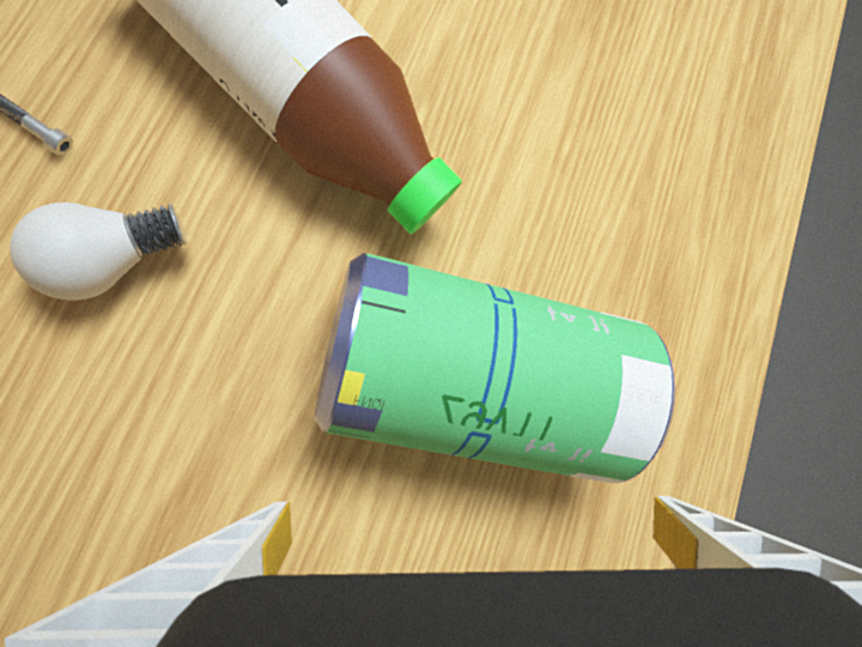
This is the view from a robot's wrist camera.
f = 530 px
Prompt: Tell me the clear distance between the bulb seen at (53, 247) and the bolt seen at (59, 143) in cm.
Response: 3

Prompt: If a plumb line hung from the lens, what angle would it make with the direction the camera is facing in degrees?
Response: 17

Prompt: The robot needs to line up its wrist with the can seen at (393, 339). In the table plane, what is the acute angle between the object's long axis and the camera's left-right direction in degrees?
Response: 11

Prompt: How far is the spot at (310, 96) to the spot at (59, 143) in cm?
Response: 10

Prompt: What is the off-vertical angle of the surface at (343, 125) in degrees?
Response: 49

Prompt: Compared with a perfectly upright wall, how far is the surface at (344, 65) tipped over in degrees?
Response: 90

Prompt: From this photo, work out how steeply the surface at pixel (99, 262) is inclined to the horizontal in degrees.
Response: 54

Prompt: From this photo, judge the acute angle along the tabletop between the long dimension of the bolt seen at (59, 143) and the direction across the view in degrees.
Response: 33

